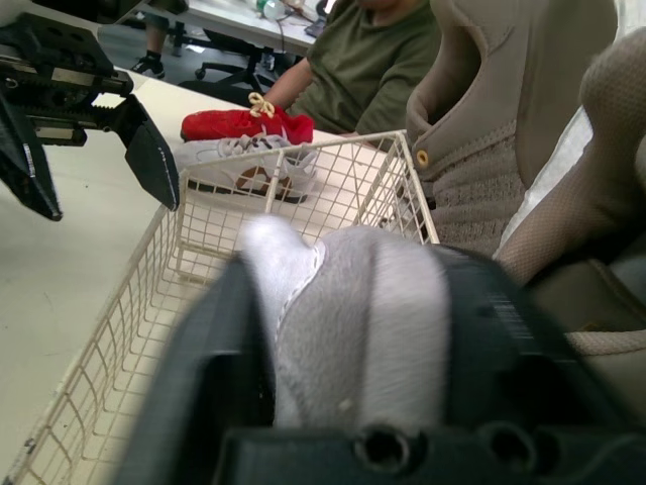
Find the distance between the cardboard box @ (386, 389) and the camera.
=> not in this picture
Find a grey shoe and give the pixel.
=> (353, 323)
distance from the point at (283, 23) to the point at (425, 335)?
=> 1410 millimeters
